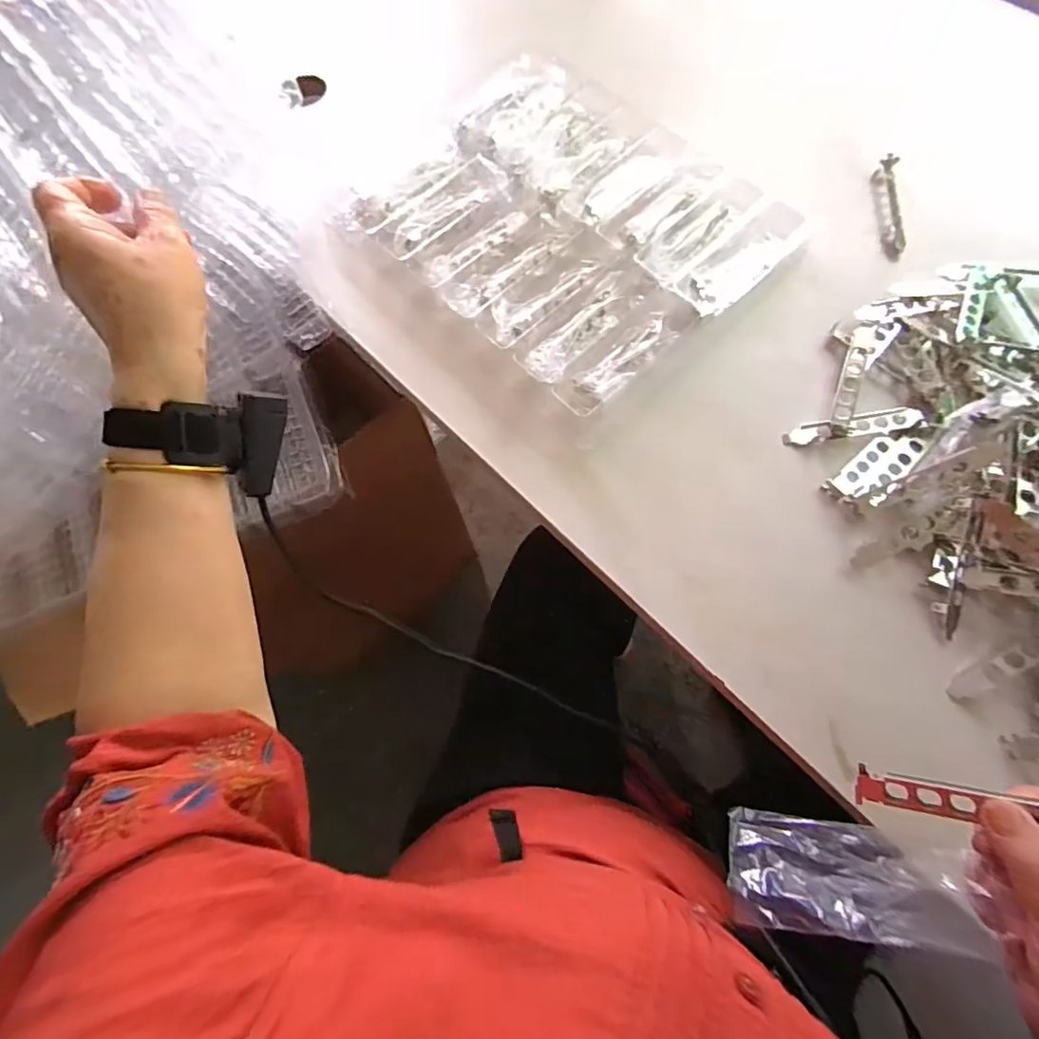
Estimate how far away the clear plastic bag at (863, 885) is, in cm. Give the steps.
Edges: (728, 889), (990, 929)
Real size: about 16.2 cm
Apparent size = sqrt((990 - 728)^2 + (929 - 889)^2) = 265 px
Focal length: about 530 px
Distance = focal length * real size / apparent size = 530 * 16.2 / 265 = 32.4 cm
